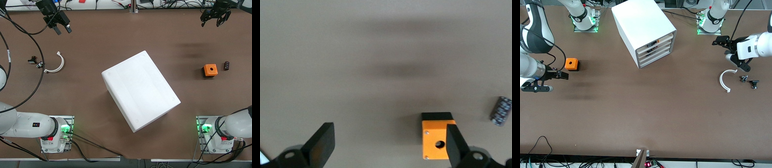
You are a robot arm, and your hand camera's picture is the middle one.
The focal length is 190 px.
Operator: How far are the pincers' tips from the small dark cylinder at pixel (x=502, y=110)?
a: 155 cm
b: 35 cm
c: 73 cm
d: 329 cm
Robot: b
